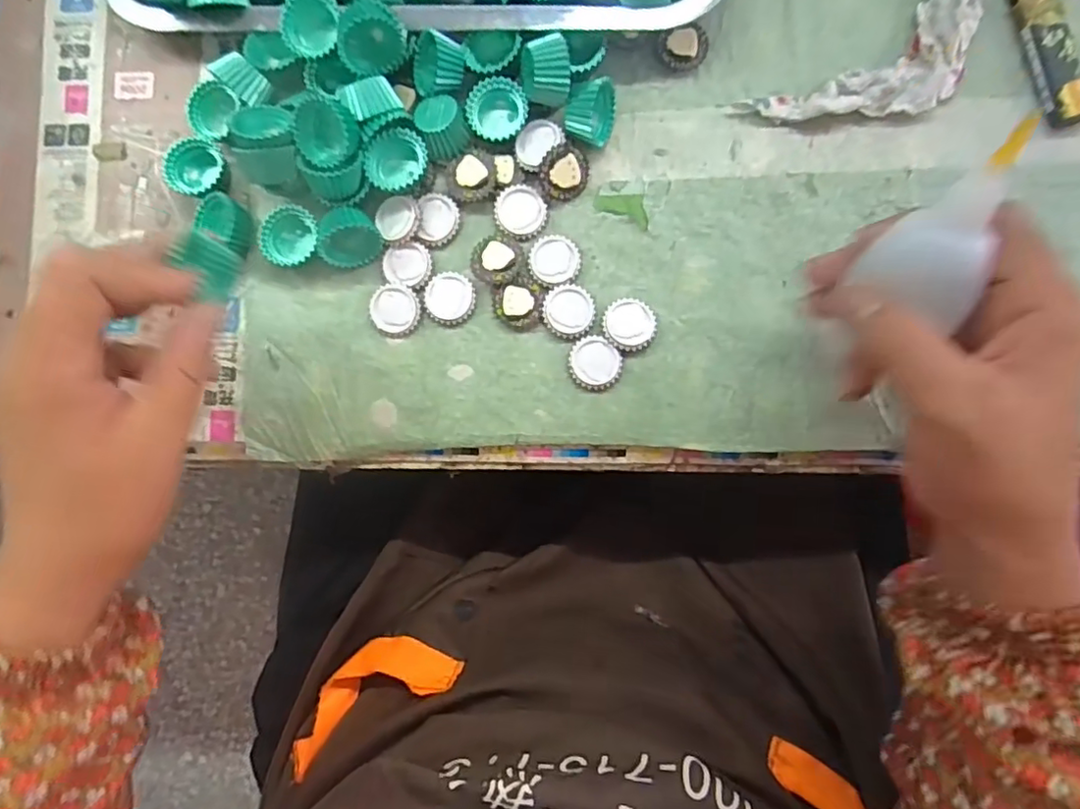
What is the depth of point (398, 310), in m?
0.325
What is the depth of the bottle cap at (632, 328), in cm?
31.9
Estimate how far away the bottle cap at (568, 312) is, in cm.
32.1
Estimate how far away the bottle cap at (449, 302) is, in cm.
32.8
